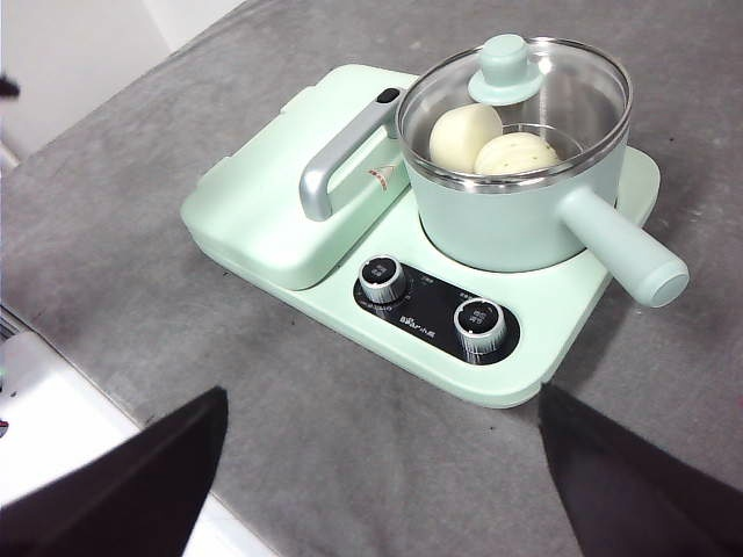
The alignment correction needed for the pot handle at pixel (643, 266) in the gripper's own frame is 141 mm to the right and 25 mm down.
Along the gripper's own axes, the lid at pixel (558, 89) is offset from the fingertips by 132 mm to the right, 60 mm up and 309 mm forward.
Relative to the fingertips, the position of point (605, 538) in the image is lower.
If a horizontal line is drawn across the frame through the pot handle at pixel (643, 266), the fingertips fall below it.
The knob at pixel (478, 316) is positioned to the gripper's right.
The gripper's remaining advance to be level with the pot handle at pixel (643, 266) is 163 mm.
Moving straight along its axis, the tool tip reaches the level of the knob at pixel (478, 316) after 210 mm.
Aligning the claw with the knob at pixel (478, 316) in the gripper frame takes 65 mm to the right and 78 mm down.
